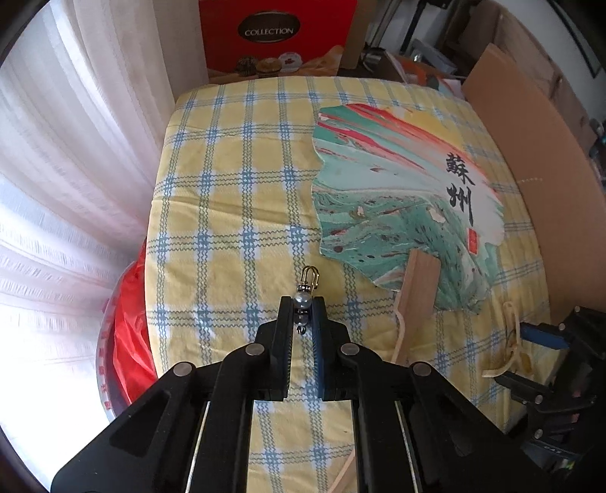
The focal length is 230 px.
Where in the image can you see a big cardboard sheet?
(529, 160)

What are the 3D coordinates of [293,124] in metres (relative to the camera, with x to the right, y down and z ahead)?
(-0.006, -0.100, 0.173)

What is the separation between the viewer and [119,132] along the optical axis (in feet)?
0.477

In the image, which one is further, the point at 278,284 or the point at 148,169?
the point at 148,169

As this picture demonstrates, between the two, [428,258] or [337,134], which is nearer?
[428,258]

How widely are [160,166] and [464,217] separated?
0.248 m

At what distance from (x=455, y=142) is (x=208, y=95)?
0.257 metres

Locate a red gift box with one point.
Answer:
(276, 35)

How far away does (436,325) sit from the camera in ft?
0.430

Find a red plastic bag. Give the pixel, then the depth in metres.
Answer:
(129, 334), 0.203 metres

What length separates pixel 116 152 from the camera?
0.161 metres

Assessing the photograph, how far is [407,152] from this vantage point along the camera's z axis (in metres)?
0.170

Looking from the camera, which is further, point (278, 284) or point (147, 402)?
point (278, 284)

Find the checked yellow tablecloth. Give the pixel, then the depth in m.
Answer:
(235, 189), 0.151 m

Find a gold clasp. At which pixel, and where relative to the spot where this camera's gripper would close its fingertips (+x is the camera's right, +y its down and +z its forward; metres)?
(308, 274), offset (0.005, -0.018, 0.005)

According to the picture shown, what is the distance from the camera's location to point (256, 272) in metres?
0.135

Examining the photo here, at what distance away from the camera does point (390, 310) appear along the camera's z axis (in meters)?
0.133

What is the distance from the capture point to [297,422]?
0.357ft

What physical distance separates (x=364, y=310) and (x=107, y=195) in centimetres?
26.8

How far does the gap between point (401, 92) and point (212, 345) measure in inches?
11.69

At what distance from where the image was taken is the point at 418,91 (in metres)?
0.212

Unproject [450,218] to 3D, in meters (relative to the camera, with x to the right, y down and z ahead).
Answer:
(0.114, -0.021, 0.152)
